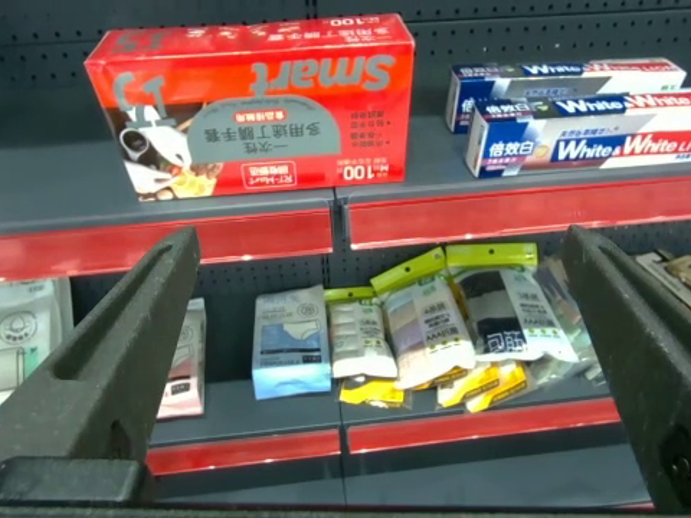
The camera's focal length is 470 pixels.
(1) Is the measured width of the packet at (363, 357) above 52 mm?
[a] No
[b] Yes
Solution: b
(2) Hey, can you tell me if the pack at (290, 323) is narrower than 60 mm?
[a] No
[b] Yes
Solution: a
